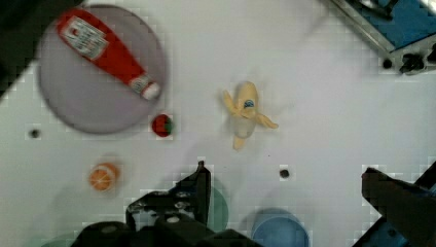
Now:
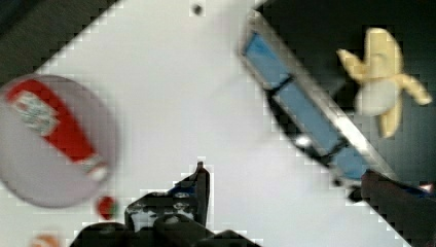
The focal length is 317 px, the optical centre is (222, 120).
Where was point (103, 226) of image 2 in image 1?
on the gripper
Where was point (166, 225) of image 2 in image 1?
on the gripper
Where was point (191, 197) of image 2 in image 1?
on the gripper
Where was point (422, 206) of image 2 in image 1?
on the gripper
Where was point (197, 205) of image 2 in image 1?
on the gripper
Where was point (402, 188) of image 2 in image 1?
on the gripper
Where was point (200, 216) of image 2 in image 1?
on the gripper
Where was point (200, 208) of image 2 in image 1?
on the gripper
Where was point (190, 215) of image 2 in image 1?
on the gripper
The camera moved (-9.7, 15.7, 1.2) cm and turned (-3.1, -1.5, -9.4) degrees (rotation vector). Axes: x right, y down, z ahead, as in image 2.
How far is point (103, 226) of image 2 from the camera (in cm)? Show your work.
Match in image 1: it moves with the camera, so can't triangulate
Estimated depth ≈ 9.7 cm
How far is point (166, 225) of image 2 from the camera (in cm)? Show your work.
Match in image 1: it moves with the camera, so can't triangulate
Estimated depth ≈ 9.9 cm
